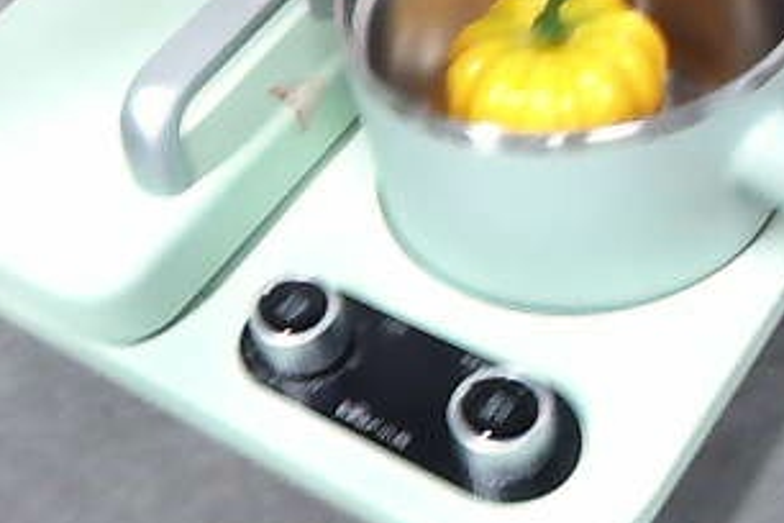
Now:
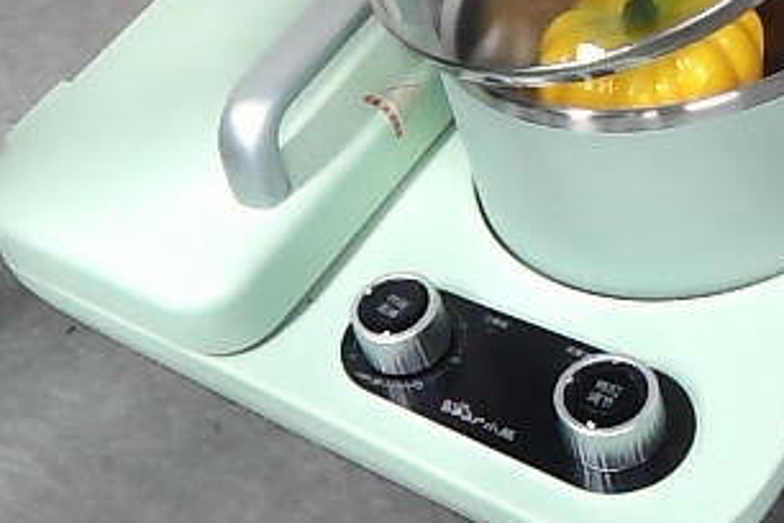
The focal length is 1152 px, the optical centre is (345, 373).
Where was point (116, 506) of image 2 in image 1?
[0, 490]
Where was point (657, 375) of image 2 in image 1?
[548, 393]
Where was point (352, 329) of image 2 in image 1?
[249, 327]
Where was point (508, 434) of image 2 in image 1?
[402, 441]
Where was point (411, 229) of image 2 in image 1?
[311, 226]
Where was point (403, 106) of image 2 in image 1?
[309, 101]
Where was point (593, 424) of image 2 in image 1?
[485, 436]
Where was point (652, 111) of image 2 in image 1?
[556, 138]
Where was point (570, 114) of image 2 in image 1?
[475, 135]
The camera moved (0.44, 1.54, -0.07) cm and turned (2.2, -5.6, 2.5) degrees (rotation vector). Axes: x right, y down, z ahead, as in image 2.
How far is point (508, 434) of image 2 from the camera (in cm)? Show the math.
Match in image 1: (402, 441)
Lens distortion: small
Corrected for the turn = (402, 441) rotated by (-2.2, 5.6, -2.5) degrees = (520, 481)
Shift in y = 481 - 434 = 47 px
Pixels from centre = 481 - 373 = 108 px
Depth = (focal length * move down - pixels from centre * move ahead) / shift = (1152 * 1.54 - 108 * (-0.07)) / 47 = (1774.08 - (-7.56)) / 47 = 1781.64 / 47 = 37.9 cm
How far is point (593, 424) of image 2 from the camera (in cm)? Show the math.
Match in image 1: (485, 436)
Lens distortion: small
Corrected for the turn = (485, 436) rotated by (-2.2, 5.6, -2.5) degrees = (605, 473)
Shift in y = 473 - 424 = 49 px
Pixels from centre = 473 - 373 = 100 px
Depth = (focal length * move down - pixels from centre * move ahead) / shift = (1152 * 1.54 - 100 * (-0.07)) / 49 = (1774.08 - (-7)) / 49 = 1781.08 / 49 = 36.3 cm
